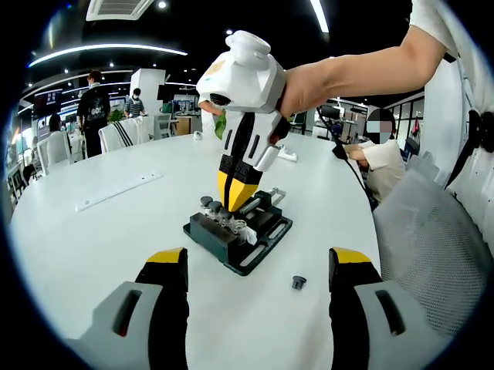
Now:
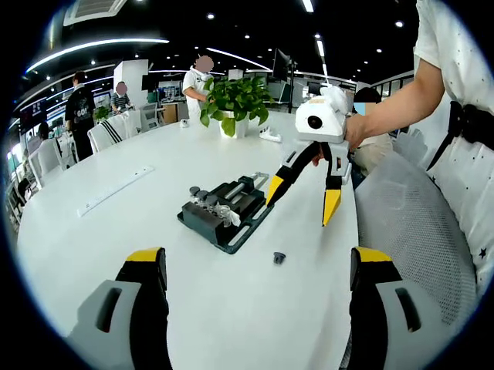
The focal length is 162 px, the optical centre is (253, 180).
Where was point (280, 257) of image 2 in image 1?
[300, 281]
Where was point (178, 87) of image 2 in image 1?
[193, 102]
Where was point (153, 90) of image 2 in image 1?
[168, 102]
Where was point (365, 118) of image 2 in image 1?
moved
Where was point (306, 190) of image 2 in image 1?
[325, 211]
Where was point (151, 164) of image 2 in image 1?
[160, 171]
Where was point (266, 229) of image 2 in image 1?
[284, 250]
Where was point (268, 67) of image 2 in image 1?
hidden
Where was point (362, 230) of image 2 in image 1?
[382, 253]
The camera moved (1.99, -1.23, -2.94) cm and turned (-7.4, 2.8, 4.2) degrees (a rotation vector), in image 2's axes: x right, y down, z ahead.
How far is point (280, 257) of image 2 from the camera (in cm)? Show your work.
In image 1: (300, 281)
Lens distortion: too large to triangulate
Estimated depth ~ 21.4 cm
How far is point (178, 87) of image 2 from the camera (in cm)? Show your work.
In image 1: (193, 102)
Lens distortion: too large to triangulate
Estimated depth ~ 503.6 cm
